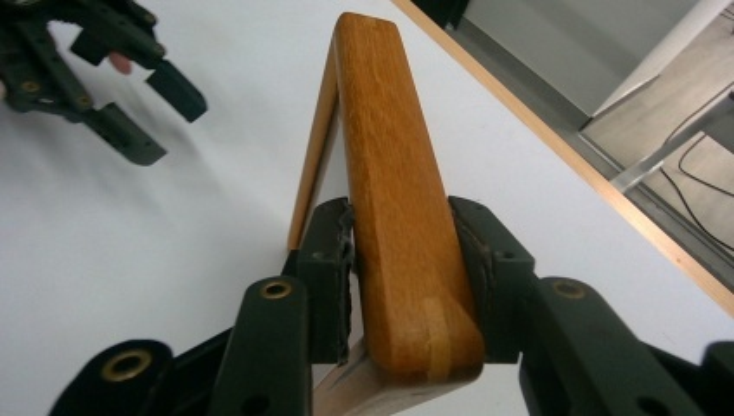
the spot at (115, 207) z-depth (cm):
24.8
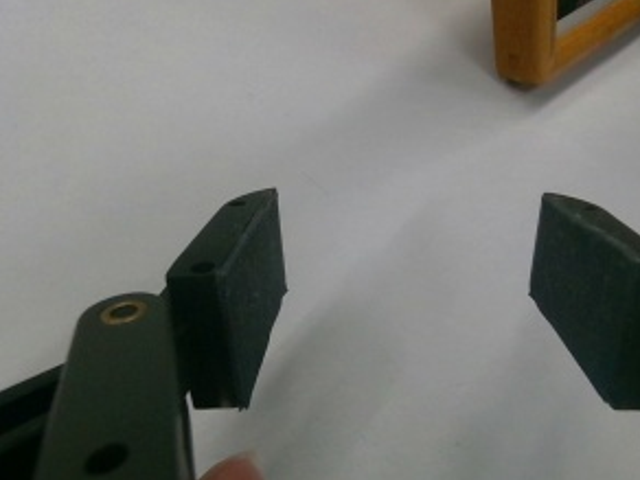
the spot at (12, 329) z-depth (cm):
13.5
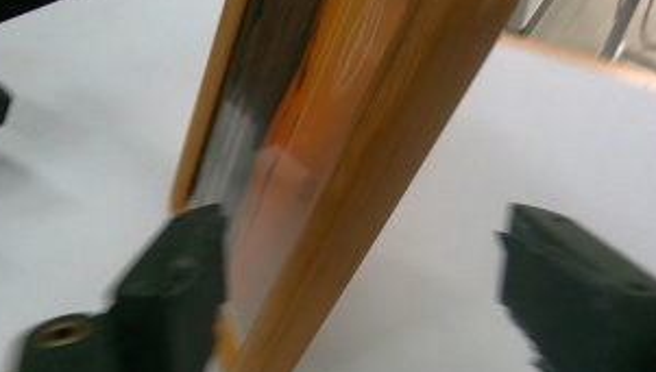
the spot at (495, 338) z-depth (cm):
21.1
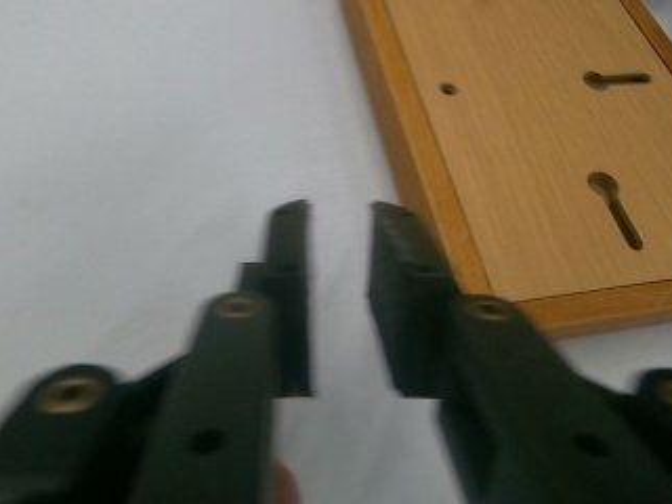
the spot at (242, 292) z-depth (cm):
8.0
